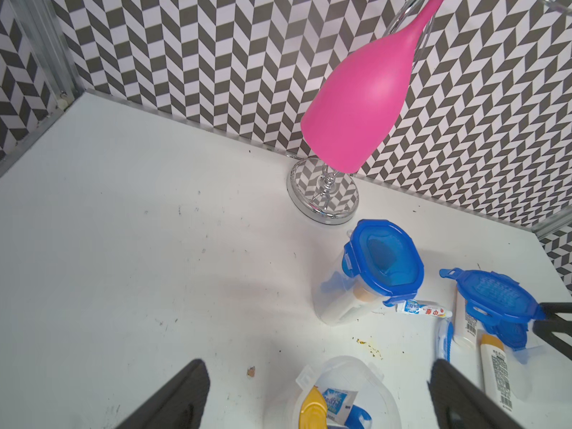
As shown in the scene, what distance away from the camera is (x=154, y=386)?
0.250 m

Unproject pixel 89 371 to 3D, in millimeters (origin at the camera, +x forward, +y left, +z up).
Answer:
(247, 192, -145)

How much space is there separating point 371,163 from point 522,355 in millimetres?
444

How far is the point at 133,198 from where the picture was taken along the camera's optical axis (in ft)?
1.206

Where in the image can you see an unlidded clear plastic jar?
(383, 388)

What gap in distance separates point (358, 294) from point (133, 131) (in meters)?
0.433

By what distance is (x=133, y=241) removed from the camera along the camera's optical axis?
331 mm

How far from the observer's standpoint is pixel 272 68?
0.424m

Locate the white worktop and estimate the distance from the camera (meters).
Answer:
[129, 241], 0.330 meters

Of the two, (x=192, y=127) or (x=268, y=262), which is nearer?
(x=268, y=262)

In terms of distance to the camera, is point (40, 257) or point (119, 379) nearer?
point (119, 379)

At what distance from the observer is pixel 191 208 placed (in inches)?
15.05

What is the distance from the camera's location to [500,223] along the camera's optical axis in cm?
65.5

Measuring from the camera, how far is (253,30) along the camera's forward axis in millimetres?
391

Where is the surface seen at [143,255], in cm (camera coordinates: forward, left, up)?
(32.4, 18.0, -5.1)

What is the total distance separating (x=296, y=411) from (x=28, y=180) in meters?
0.420

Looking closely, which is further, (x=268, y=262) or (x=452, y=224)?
(x=452, y=224)

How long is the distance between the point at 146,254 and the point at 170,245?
29mm

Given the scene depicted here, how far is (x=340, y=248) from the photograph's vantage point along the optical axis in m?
0.417
